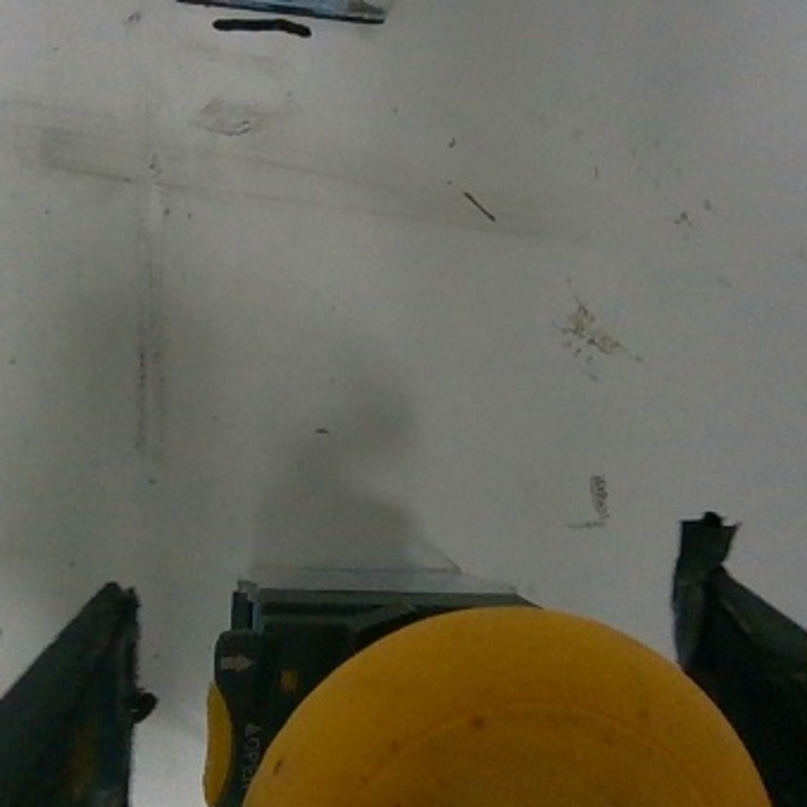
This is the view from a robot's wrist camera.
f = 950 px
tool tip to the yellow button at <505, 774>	38 millimeters.
